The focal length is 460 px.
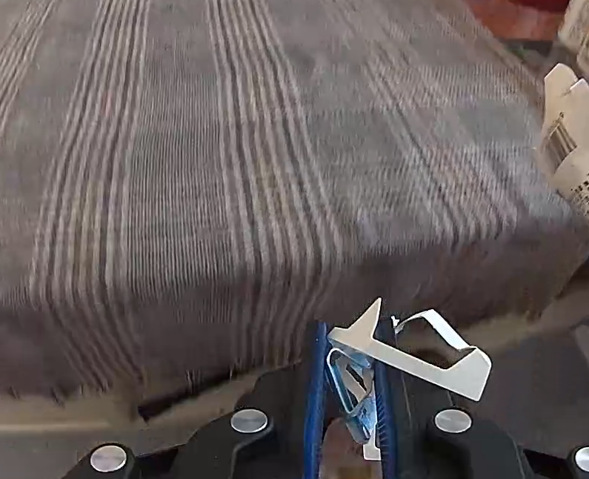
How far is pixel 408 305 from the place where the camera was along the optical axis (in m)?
0.321

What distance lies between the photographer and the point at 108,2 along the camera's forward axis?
43.3cm

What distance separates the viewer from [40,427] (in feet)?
1.620

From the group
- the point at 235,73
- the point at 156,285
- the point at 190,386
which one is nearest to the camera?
the point at 156,285

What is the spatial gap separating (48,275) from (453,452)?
0.787 feet

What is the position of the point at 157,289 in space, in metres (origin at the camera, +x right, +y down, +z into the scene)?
(-0.075, 0.027, 0.241)

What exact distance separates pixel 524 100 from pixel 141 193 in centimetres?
32.3

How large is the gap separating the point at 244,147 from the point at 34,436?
49.5cm

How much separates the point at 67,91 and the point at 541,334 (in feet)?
2.280

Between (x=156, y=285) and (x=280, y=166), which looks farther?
(x=280, y=166)

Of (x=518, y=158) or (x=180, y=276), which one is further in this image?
(x=518, y=158)

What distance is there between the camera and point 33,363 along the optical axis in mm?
275

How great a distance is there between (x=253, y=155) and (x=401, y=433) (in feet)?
0.806

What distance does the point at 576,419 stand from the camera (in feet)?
1.792

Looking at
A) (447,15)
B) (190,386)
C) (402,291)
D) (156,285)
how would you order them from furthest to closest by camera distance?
(190,386) → (447,15) → (402,291) → (156,285)

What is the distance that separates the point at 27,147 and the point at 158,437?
1.248ft

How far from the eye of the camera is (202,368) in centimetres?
33.8

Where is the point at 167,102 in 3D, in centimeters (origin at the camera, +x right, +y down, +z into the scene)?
(-9.8, -10.2, 32.6)

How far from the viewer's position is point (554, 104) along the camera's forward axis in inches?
5.94

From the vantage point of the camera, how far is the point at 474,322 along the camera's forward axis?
397 millimetres

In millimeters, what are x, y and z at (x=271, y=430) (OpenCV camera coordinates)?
(-5, 33, 74)

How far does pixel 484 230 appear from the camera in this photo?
0.271 metres

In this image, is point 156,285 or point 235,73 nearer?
point 156,285
